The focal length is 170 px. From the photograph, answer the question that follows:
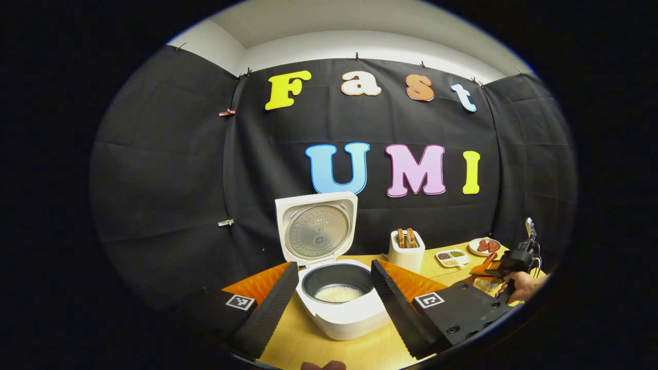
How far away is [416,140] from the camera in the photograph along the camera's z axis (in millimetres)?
749

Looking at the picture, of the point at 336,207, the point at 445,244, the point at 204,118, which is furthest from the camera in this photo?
the point at 445,244

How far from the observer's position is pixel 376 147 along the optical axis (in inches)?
30.83

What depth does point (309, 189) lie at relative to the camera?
2.715ft

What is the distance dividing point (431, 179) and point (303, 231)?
0.707 metres

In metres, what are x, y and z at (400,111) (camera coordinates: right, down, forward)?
(0.385, -0.473, 0.750)

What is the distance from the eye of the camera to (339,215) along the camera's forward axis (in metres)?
0.463

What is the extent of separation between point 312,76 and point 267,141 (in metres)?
0.531

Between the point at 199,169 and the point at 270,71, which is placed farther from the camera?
the point at 270,71

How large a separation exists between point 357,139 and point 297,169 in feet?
1.159

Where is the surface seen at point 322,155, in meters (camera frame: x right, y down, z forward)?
(-0.041, -0.185, 0.804)

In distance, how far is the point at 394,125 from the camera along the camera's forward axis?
0.763 m

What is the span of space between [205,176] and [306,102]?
70.3 cm

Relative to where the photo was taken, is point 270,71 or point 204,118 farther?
point 270,71

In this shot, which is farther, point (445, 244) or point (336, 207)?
point (445, 244)

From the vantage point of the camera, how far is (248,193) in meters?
0.833

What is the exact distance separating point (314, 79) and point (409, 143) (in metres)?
0.689

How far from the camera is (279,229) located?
38.6 cm

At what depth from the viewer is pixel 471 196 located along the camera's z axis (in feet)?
2.219

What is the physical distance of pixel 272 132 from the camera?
0.812 m

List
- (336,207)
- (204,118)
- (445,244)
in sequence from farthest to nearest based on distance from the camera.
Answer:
(445,244)
(204,118)
(336,207)

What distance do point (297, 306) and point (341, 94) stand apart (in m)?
1.106

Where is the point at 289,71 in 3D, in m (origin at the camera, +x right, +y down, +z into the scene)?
(-0.258, -0.841, 0.774)
